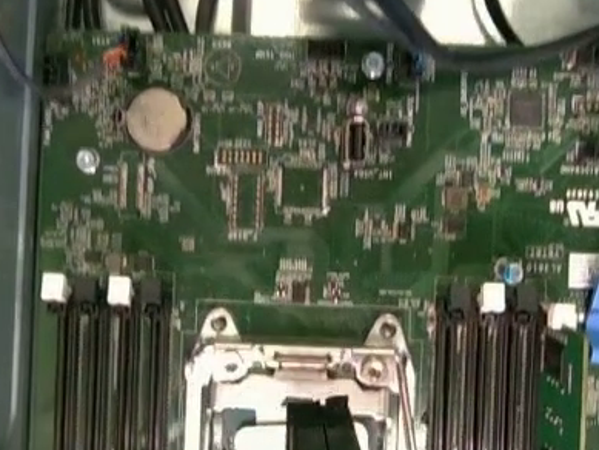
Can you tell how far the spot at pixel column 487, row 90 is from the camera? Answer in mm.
203 mm.
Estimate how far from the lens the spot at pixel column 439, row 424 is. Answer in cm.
20.6 cm.
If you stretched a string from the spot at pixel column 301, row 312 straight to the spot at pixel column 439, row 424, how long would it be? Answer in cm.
5.8 cm.
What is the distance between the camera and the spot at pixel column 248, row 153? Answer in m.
0.203 m.
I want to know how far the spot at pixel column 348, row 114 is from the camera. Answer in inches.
8.0 in.
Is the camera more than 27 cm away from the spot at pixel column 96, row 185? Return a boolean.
False
